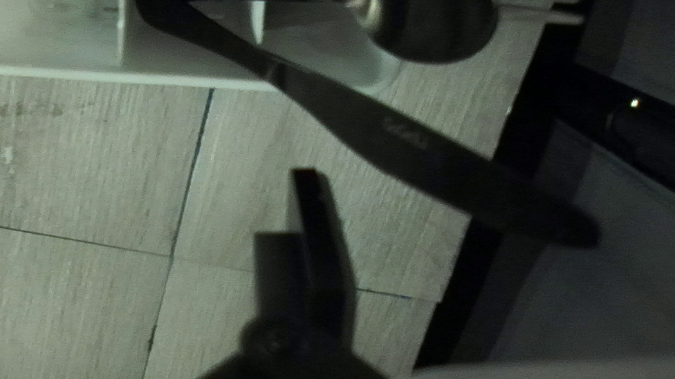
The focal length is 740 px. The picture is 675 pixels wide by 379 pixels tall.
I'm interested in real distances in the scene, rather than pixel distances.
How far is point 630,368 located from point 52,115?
32.8 cm

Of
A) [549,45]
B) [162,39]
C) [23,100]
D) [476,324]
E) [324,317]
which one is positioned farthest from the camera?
[476,324]

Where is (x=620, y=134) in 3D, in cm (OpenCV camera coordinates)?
(15.8, -3.1, 44.9)

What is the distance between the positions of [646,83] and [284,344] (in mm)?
382

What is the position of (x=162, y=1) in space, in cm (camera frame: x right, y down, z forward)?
(-6.4, -6.9, 26.6)

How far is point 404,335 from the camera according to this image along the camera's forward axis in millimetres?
455

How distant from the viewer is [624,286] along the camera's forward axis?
439mm

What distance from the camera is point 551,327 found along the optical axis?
48.7 cm

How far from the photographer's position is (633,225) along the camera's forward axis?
44.2 cm

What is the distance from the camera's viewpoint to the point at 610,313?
44.5cm

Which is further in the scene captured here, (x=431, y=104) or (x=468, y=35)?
(x=431, y=104)

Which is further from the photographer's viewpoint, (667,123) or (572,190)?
(572,190)

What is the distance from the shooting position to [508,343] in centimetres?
51.8

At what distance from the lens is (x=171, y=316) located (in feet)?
1.375

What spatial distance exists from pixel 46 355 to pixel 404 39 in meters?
0.301

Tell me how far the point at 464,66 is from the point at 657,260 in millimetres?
146

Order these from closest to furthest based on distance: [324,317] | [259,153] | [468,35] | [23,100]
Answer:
[324,317], [468,35], [23,100], [259,153]

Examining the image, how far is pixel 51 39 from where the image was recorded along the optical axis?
0.898 ft

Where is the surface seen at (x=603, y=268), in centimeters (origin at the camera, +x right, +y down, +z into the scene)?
(15.2, 4.6, 45.6)

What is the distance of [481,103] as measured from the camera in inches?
15.98

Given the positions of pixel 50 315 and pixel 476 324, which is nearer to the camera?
pixel 50 315

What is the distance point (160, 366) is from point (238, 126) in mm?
155
